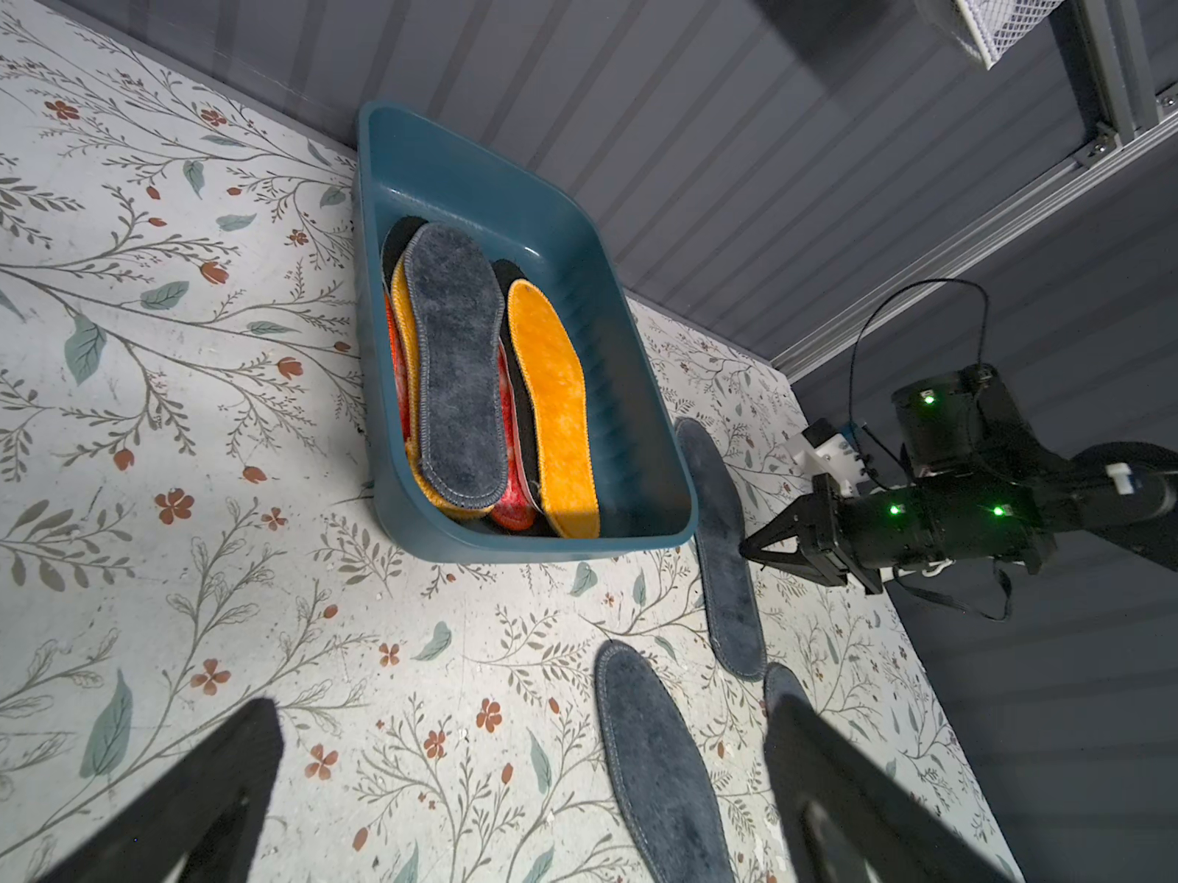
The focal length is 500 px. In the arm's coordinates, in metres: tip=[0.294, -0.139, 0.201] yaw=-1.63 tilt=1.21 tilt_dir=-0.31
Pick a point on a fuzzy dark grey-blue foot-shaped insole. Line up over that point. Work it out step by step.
Fuzzy dark grey-blue foot-shaped insole: pixel (735, 623)
Going straight down, the gripper lands at: (291, 796)
Gap right in the image ~ 0.346 m
Gap up in the image ~ 0.133 m
Image right, in the arm's axes = (cos(yaw), sin(yaw)) = (cos(-1.63), sin(-1.63)) = (-0.059, -0.998)
Image up, in the arm's axes = (-sin(yaw), cos(yaw)) = (0.998, -0.059)
Move = gap right * image right + gap up * image up = 0.346 * (-0.059, -0.998) + 0.133 * (0.998, -0.059) = (0.112, -0.353) m
Goal = tip + move = (0.294, -0.139) + (0.112, -0.353) = (0.406, -0.492) m
Length of the move = sqrt(0.112**2 + (-0.353)**2) = 0.370 m
Lined up before the move (within 0.02 m)? 0.370 >= 0.02, so no
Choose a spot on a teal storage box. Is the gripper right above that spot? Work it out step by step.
Teal storage box: pixel (425, 173)
Going straight down, the gripper lands at: (291, 796)
Gap right in the image ~ -0.013 m, after correcting for the viewing angle (in raw pixels, the point is right of the landing spot)
Gap up in the image ~ 0.425 m
Image right, in the arm's axes = (cos(yaw), sin(yaw)) = (cos(-1.63), sin(-1.63)) = (-0.059, -0.998)
Image up, in the arm's axes = (-sin(yaw), cos(yaw)) = (0.998, -0.059)
Move = gap right * image right + gap up * image up = -0.013 * (-0.059, -0.998) + 0.425 * (0.998, -0.059) = (0.425, -0.012) m
Goal = tip + move = (0.294, -0.139) + (0.425, -0.012) = (0.719, -0.151) m
Length of the move = sqrt(0.425**2 + (-0.012)**2) = 0.425 m
Lined up (within 0.02 m)? 0.425 >= 0.02, so no
